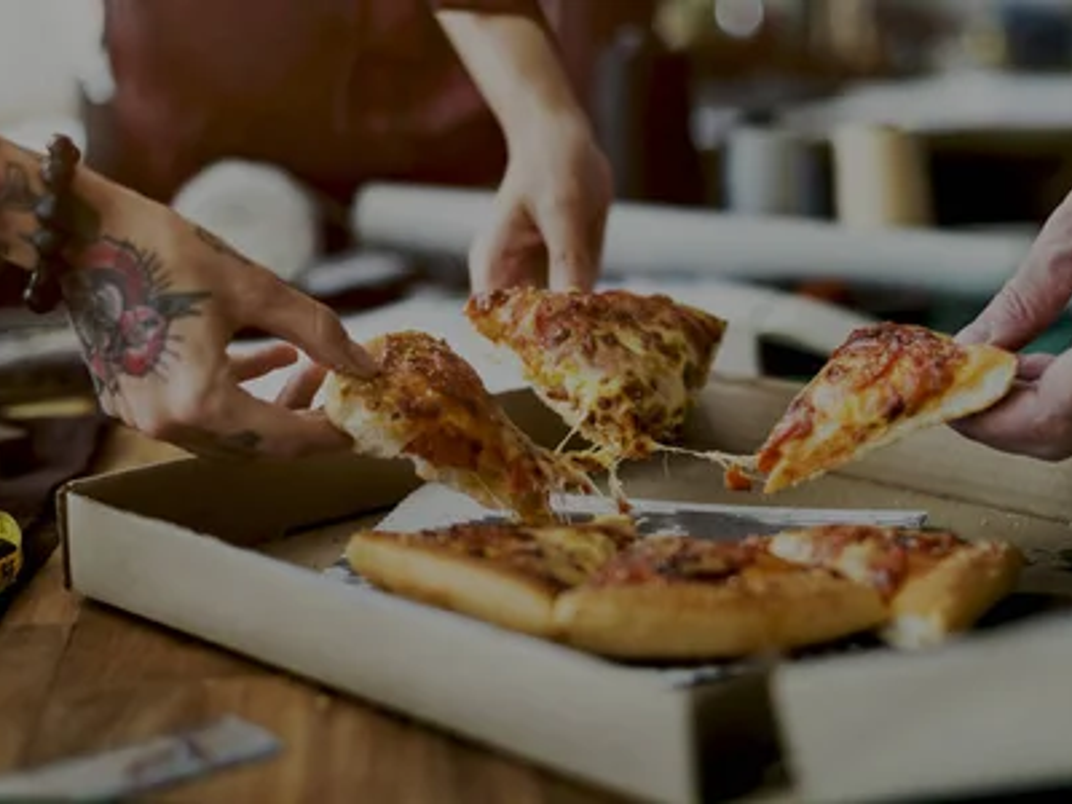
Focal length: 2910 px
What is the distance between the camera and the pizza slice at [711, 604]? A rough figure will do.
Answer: About 94 centimetres from the camera.
